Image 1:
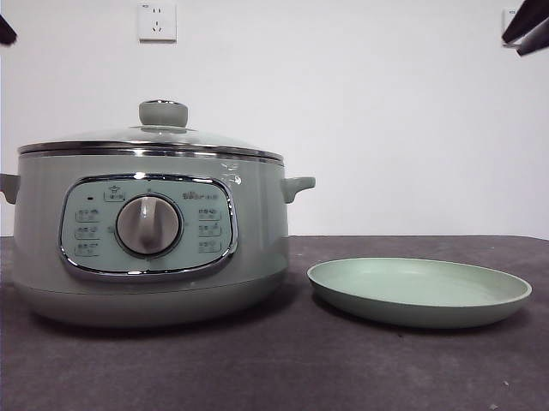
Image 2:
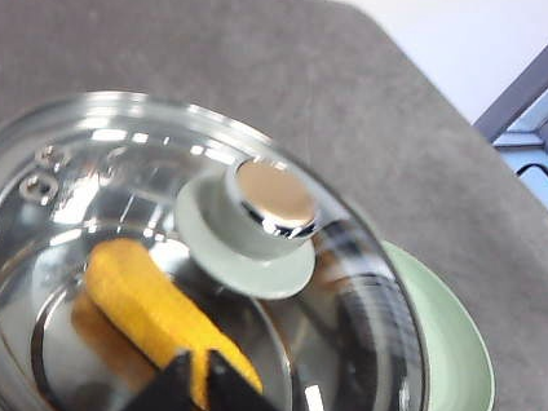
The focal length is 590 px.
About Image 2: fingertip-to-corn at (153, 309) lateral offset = 0.027 m to the left
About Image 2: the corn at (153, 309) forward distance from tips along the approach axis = 0.189 m
